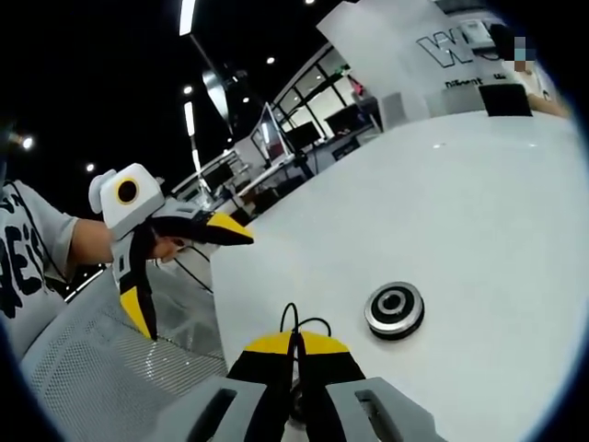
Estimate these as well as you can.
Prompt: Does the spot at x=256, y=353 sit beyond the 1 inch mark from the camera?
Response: yes

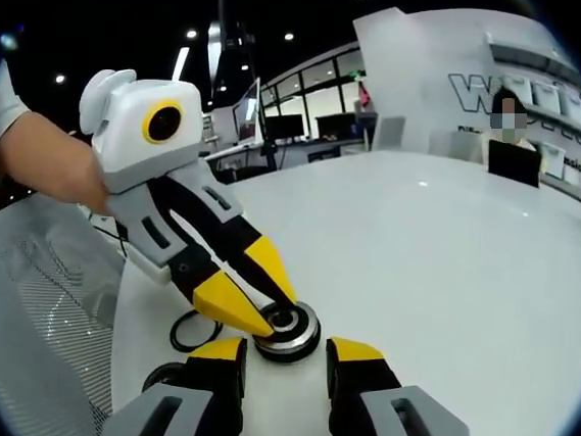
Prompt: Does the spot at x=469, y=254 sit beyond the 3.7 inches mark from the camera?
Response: yes

